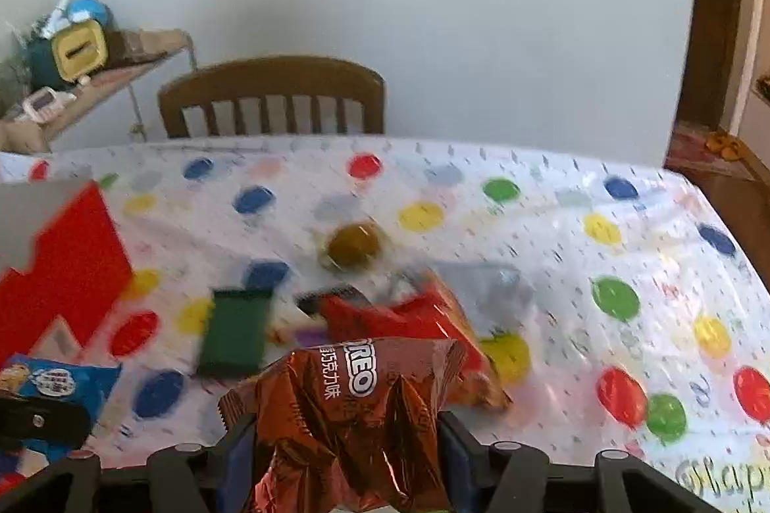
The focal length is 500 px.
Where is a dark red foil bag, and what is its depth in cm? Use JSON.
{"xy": [347, 414], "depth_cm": 13.1}
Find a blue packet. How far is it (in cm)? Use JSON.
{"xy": [25, 376], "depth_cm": 20.0}
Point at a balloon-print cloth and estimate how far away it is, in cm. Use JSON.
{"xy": [650, 343], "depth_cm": 32.5}
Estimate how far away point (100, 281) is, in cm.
38.3
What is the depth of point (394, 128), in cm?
122.3
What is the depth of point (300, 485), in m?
0.13
